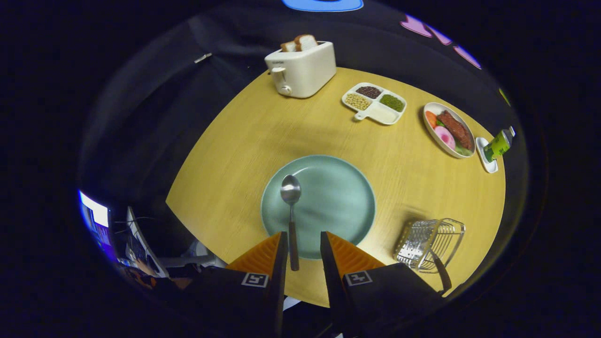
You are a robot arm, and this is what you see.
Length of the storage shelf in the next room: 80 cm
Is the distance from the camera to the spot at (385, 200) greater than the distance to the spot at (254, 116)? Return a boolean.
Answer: False
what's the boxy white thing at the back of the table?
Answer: A toaster
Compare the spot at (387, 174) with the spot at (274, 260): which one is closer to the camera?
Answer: spot at (274, 260)
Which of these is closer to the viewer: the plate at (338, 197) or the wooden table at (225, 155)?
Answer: plate
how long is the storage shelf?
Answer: The storage shelf is 80 cm long.
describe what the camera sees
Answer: A gripper is over a wooden table set with a plate and spoon, a toaster with bread, dishes of food, and a wire basket, with dark fabric behind.
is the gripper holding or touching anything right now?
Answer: It doesn't look like it's holding anything, though a spoon handle sits between the open fingers.
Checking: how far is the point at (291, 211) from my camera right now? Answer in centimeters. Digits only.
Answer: 27.5
